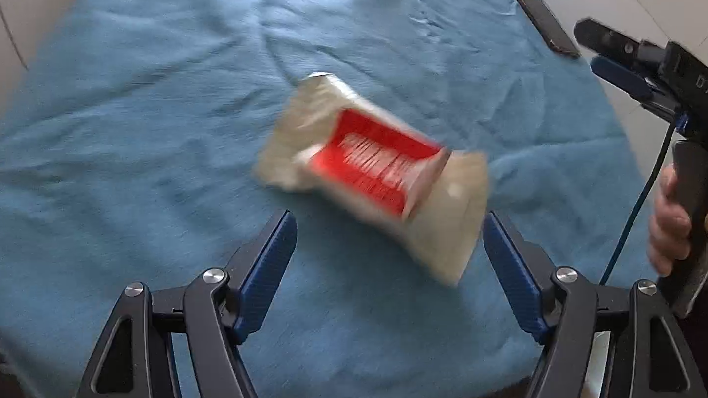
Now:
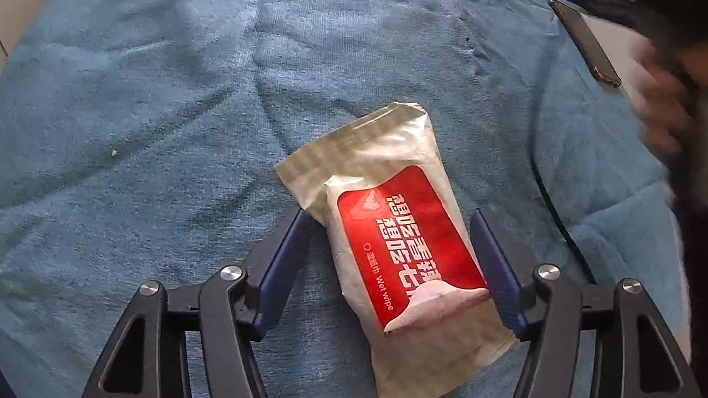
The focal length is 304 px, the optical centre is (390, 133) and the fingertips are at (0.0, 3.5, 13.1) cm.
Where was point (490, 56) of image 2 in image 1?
[442, 24]
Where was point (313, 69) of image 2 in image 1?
[302, 28]
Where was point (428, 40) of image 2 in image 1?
[389, 12]
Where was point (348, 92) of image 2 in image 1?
[326, 42]
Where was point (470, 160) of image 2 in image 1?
[419, 87]
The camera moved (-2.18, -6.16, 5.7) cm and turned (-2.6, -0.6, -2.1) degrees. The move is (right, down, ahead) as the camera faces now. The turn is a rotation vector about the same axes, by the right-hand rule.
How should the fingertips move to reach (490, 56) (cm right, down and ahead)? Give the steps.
In image 1: (442, 24)
Lens distortion: small
Corrected for the turn = (442, 24) rotated by (2.6, 0.6, 2.1) degrees = (451, 10)
Shift in y = 10 − 56 = -46 px
Pixels from centre = 10 − 133 = -123 px
Depth = (focal length × move down − pixels from centre × move ahead) ÷ shift = (304 × (-6.16) − (-123) × 5.7) ÷ (-46) = (-1872.64 − (-701.1)) ÷ (-46) = -1171.54 ÷ (-46) = 25.5 cm
Right of the camera ≈ 8.9 cm
Down from the camera ≈ -6.8 cm
Offset = (right, down, depth) − fingertips = (8.9, -6.8, 25.5) − (0.0, 3.5, 13.1) = (8.9, -10.3, 12.4) cm
Would the fingertips close on that exact spot? no
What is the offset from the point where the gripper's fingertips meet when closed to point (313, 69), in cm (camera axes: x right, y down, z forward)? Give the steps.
In image 1: (302, 28)
Lens distortion: too large to triangulate
Estimated depth ≈ 16.8 cm
Right of the camera ≈ -4.4 cm
Down from the camera ≈ -3.7 cm
Offset = (right, down, depth) − fingertips = (-4.4, -3.7, 16.8) − (0.0, 3.5, 13.1) = (-4.4, -7.2, 3.7) cm
Would the fingertips close on that exact spot? no
